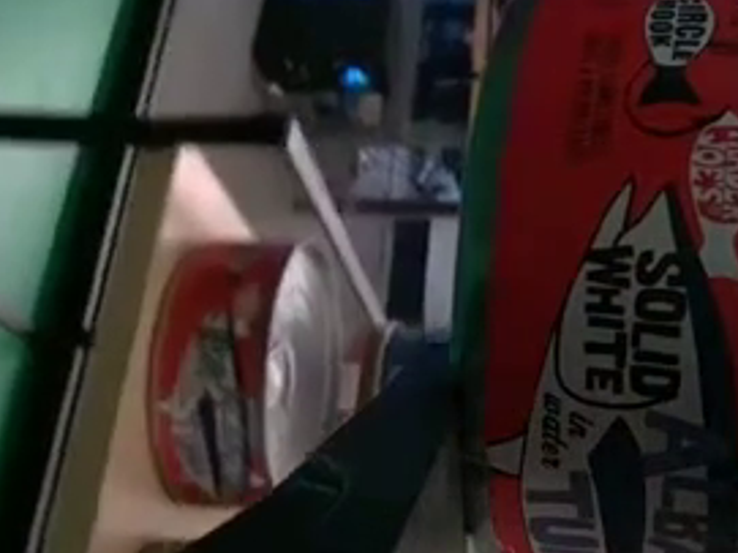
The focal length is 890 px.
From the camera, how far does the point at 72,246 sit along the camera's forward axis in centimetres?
51.1

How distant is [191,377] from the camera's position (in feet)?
0.828

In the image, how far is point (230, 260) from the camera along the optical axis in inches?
10.67

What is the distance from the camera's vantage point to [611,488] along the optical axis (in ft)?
0.275

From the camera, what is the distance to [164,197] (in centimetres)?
26.5

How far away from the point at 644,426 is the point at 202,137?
0.208m

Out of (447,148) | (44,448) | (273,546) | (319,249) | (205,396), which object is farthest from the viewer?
(447,148)

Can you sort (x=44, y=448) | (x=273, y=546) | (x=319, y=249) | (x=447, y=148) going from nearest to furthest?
(x=273, y=546) < (x=319, y=249) < (x=44, y=448) < (x=447, y=148)

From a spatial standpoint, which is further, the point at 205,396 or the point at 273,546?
the point at 205,396

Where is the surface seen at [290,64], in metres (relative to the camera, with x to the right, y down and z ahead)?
(-0.275, -0.774, 3.299)

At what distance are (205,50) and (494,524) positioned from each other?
9.498 feet

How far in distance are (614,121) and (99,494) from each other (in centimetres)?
18.9

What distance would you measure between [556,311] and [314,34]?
3322mm

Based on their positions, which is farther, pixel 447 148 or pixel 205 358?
pixel 447 148

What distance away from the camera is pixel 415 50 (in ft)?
11.808

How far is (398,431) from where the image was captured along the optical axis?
0.081 meters

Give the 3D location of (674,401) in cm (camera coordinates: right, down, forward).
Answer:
(2.8, 1.2, 7.8)

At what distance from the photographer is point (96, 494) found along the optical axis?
23.5 centimetres

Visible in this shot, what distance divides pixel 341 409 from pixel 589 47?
268 mm

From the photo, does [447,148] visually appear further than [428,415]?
Yes

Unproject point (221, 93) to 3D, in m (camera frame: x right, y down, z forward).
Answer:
(-0.464, -0.596, 2.994)

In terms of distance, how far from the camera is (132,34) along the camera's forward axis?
560 mm
